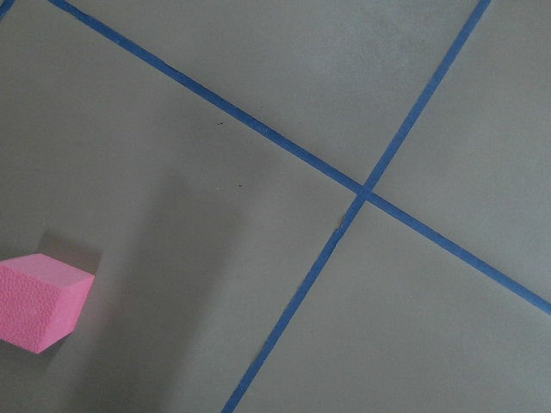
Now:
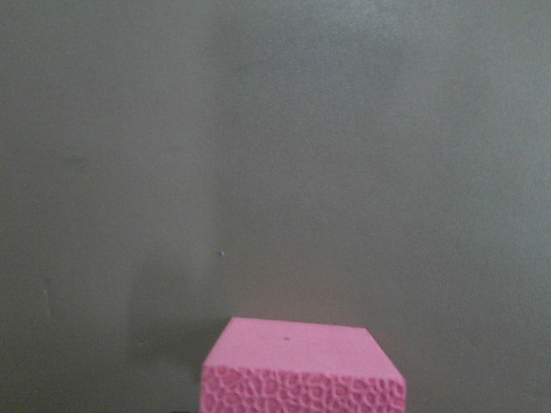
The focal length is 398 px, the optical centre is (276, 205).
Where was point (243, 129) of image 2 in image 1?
[70, 171]
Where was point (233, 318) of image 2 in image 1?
[39, 253]
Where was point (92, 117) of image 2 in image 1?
[3, 142]
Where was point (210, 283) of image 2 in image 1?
[33, 234]
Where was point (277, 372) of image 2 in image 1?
[20, 272]
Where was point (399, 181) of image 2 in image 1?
[132, 217]
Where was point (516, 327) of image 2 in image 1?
[160, 295]
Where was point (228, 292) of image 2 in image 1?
[40, 241]
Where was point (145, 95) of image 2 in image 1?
[30, 141]
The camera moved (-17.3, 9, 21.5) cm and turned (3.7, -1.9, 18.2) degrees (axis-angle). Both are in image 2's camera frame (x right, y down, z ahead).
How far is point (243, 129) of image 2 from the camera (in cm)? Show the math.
In image 1: (70, 171)
Lens distortion: small
Without the rotation = (70, 171) rotated by (-3.7, 1.9, -18.2) degrees = (90, 260)
Shift in x = 90 - 243 = -153 px
Pixels from centre = 90 - 276 = -186 px
Depth = (focal length * move right - pixels from centre * move ahead) / shift = (398 * (-17.3) - (-186) * 21.5) / (-153) = (-6885.4 - (-3999)) / (-153) = -2886.4 / (-153) = 18.9 cm
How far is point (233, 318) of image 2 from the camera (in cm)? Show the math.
In image 1: (39, 253)
Lens distortion: small
Without the rotation = (39, 253) rotated by (-3.7, 1.9, -18.2) degrees = (83, 348)
Shift in x = 83 - 233 = -150 px
Pixels from centre = 83 - 276 = -193 px
Depth = (focal length * move right - pixels from centre * move ahead) / shift = (398 * (-17.3) - (-193) * 21.5) / (-150) = (-6885.4 - (-4149.5)) / (-150) = -2735.9 / (-150) = 18.2 cm
